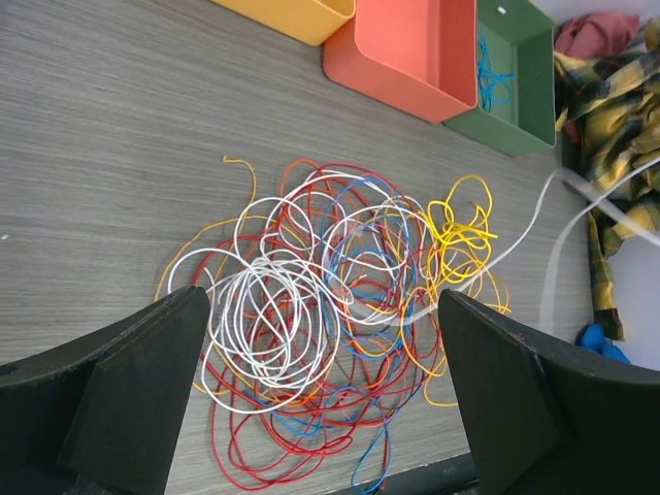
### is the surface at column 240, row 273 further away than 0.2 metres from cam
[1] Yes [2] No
1

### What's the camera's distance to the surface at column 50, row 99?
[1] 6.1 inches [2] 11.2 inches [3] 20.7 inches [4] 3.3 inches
2

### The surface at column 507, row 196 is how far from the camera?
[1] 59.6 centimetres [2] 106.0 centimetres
1

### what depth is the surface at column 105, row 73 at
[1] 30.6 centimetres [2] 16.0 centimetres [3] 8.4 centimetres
1

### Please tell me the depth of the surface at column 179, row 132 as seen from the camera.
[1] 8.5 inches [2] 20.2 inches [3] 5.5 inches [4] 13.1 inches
4

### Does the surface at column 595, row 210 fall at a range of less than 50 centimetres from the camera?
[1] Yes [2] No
2

